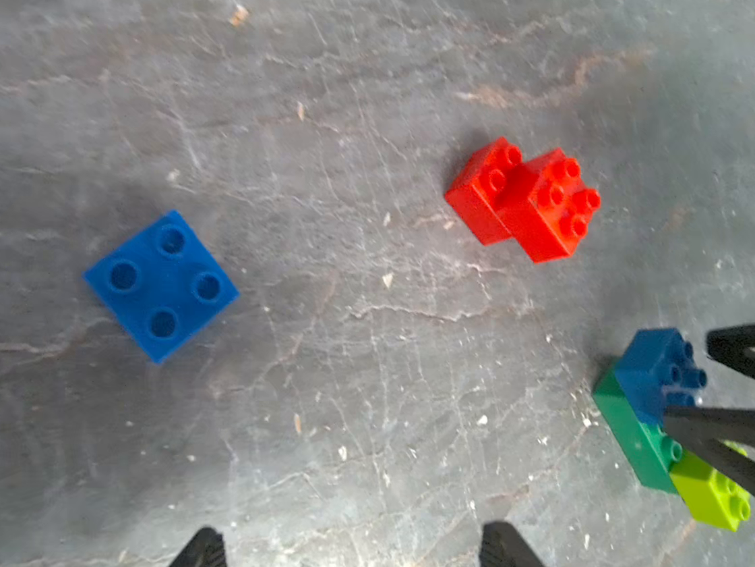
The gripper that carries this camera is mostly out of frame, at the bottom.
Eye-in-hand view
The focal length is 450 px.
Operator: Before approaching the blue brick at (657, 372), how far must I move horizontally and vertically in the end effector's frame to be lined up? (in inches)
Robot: 5.8 inches to the right and 1.5 inches down
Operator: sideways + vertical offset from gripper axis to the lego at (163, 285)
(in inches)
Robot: 2.1 inches to the left and 1.2 inches up
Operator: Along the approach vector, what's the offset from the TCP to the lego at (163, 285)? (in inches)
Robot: 2.3 inches
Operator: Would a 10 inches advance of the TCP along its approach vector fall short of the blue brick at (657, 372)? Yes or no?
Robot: no
